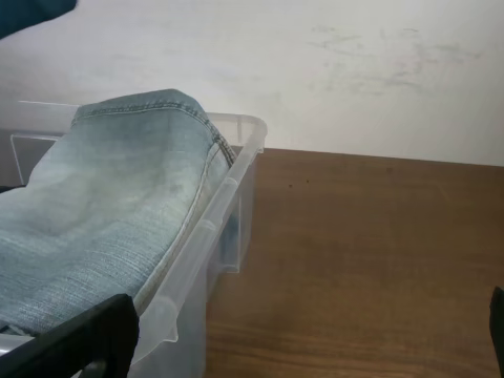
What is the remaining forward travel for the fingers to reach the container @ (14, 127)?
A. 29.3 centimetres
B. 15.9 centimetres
A

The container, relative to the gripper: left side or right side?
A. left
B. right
A

